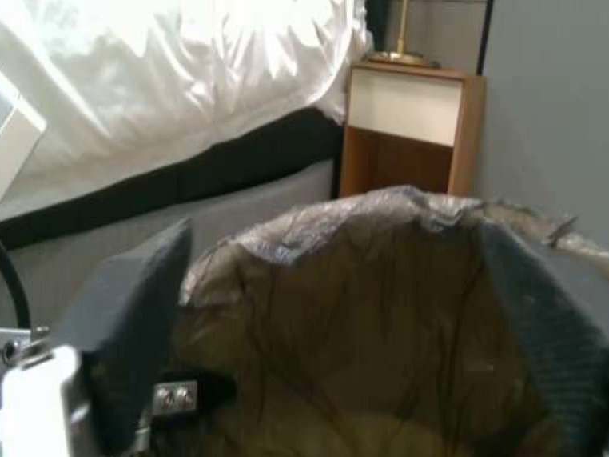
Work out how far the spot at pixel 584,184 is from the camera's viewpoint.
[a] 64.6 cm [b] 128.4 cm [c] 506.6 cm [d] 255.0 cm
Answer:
b
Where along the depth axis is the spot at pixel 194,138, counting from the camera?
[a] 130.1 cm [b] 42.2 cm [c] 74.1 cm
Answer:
c
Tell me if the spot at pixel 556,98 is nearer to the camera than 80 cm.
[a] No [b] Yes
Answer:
a
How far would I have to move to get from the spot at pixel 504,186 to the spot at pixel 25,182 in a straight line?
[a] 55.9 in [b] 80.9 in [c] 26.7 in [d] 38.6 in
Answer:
a
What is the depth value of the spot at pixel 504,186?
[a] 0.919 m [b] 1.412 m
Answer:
b
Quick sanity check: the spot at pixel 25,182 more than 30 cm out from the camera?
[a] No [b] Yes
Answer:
b
